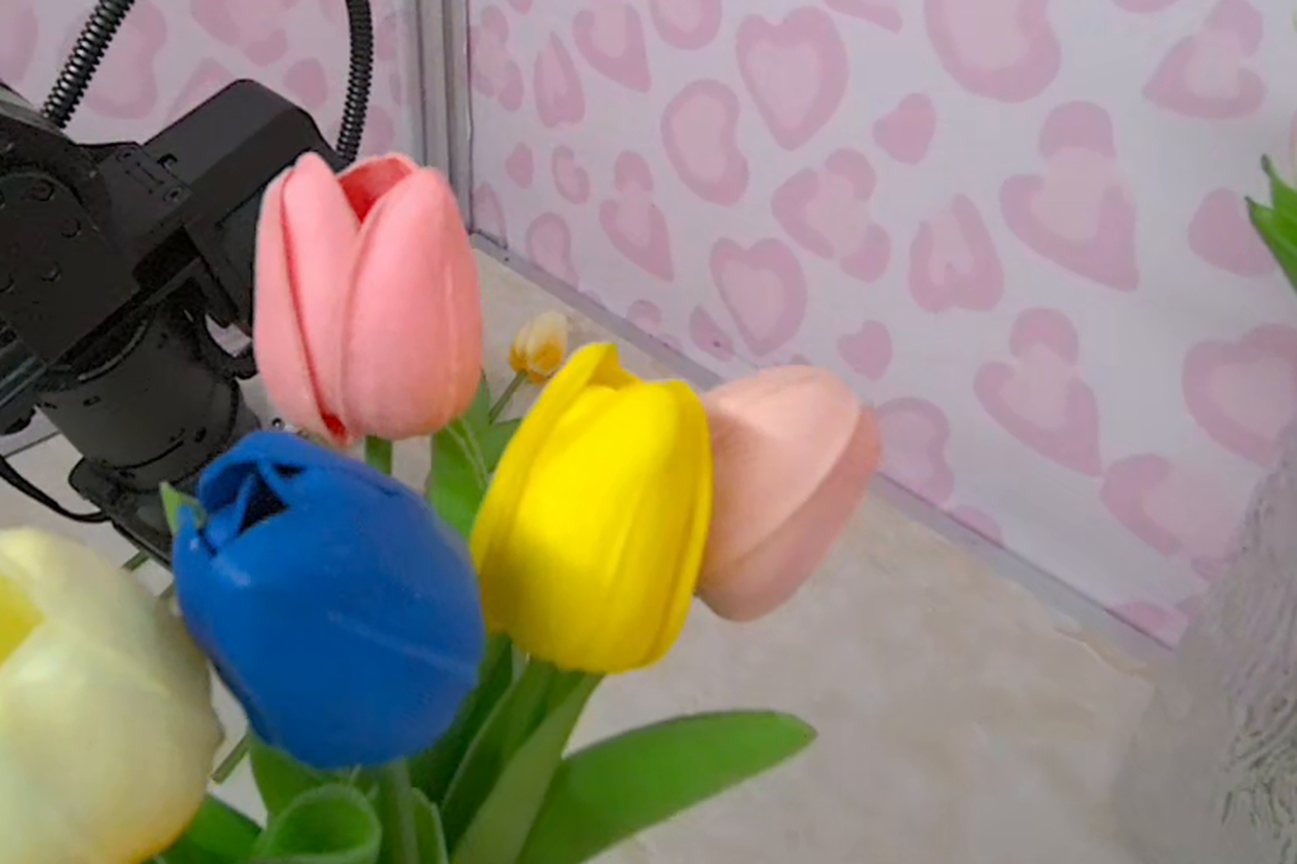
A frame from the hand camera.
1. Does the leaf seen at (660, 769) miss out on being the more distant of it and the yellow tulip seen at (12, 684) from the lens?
no
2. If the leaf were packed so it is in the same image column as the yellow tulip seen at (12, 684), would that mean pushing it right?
no
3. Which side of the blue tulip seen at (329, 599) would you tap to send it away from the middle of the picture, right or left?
right
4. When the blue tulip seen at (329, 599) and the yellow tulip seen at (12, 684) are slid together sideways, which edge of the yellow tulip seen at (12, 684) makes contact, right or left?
right
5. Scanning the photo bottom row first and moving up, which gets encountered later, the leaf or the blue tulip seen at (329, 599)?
the blue tulip
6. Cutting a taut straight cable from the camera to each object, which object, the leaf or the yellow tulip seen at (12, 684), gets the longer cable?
the leaf
